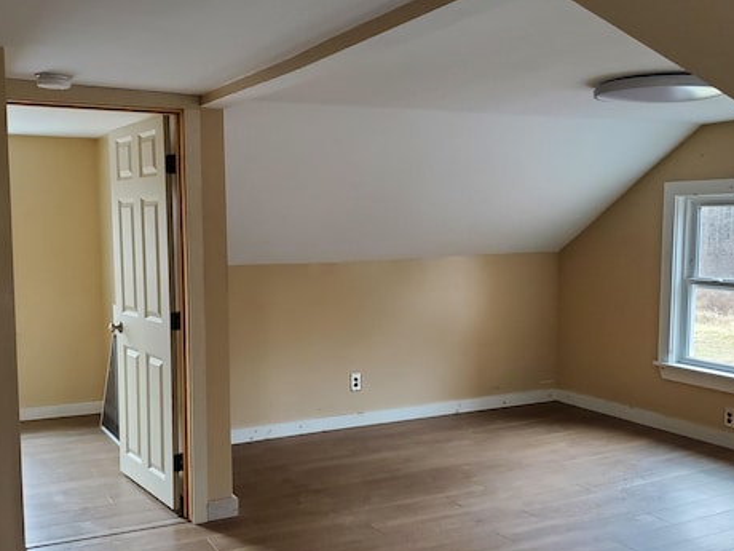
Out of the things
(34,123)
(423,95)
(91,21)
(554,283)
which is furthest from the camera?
(554,283)

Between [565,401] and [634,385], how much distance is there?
734mm

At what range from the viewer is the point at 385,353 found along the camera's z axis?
231 inches

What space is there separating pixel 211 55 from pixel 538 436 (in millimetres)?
3677

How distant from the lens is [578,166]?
5.50 meters

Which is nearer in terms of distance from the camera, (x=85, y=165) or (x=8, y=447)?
(x=8, y=447)

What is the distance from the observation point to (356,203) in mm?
5074

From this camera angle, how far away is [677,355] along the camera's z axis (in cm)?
571

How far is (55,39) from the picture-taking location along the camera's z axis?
8.76 ft

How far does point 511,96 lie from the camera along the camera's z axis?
4105 millimetres

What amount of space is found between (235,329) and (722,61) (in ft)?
13.6

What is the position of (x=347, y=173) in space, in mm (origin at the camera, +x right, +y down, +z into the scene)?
(-121, -603, 4801)

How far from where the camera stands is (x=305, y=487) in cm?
442

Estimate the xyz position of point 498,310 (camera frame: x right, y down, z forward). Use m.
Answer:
(1.03, 0.28, 6.38)

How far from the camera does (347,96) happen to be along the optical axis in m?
4.01

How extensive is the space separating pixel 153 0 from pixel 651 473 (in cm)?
389

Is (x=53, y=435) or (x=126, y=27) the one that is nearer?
(x=126, y=27)

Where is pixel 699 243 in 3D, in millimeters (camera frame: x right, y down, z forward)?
(2243, -210, 5592)

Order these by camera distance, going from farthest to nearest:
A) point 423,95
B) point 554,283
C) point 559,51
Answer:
point 554,283 → point 423,95 → point 559,51

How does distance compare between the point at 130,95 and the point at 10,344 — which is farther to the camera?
the point at 130,95

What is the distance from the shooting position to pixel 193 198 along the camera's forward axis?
384cm

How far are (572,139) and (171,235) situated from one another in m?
2.64

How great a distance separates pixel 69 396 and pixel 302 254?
224 cm
